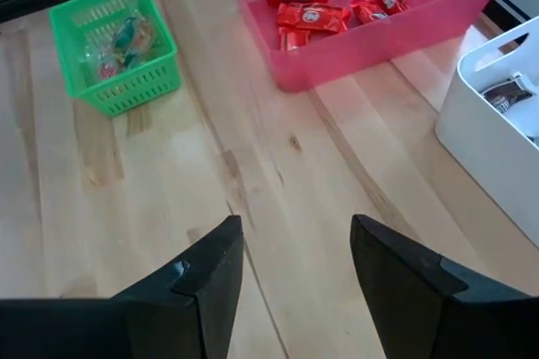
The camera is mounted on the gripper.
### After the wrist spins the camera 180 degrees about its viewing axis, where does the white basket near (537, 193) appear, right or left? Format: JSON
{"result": "left"}

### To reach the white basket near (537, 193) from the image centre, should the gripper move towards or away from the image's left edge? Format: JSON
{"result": "away from"}

